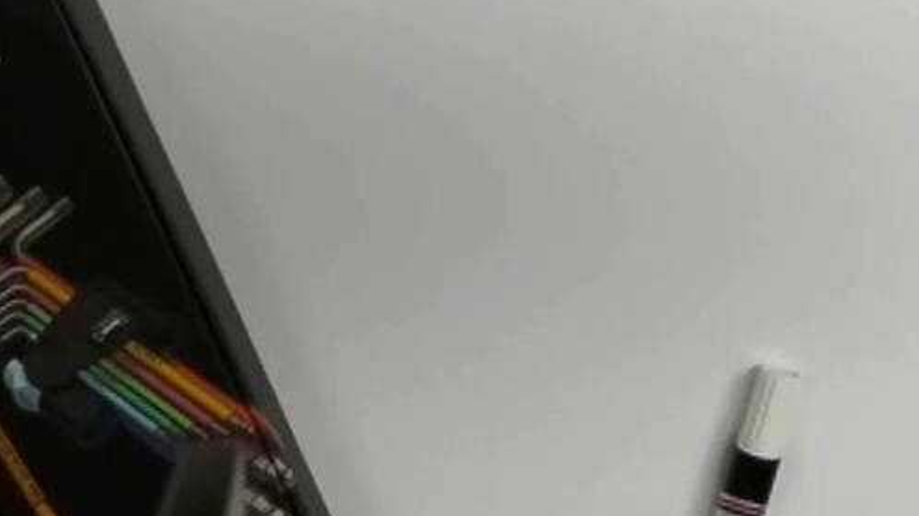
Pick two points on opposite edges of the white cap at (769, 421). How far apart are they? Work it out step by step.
True size ~ 2.9 cm
Edge pixels: (761, 457), (781, 371)
Size in pixels = sqrt((781 - 761)**2 + (457 - 371)**2) = 88 px
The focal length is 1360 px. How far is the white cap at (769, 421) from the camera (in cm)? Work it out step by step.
Distance = focal length * true size / size in pixels = 1360 * 2.9 / 88 = 44.8 cm
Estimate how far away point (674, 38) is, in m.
0.421
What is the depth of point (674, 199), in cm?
43.5
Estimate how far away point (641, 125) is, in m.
0.429
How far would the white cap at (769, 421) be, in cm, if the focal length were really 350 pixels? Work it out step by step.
Distance = focal length * true size / size in pixels = 350 * 2.9 / 88 = 11.5 cm
